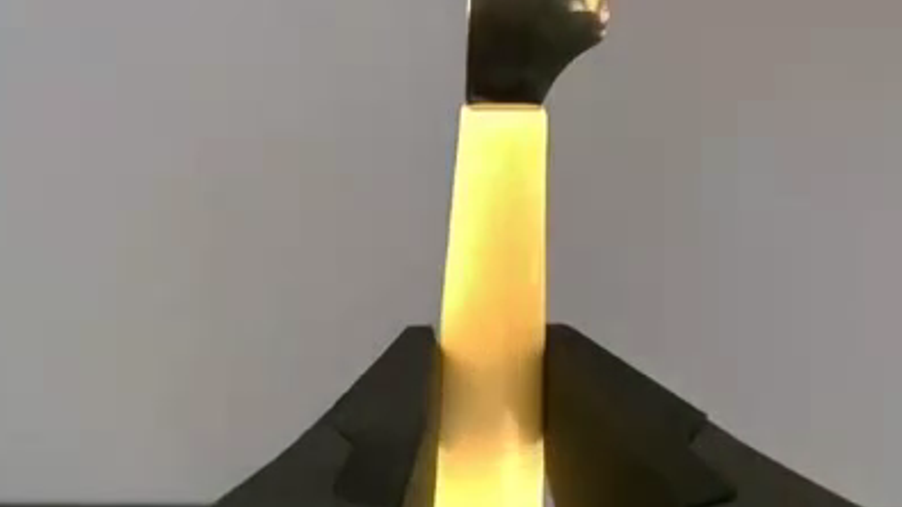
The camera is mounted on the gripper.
Prompt: Up or down, going by the wrist camera, to point the end effector at the pale yellow knife @ (x=494, y=302)?
Response: up

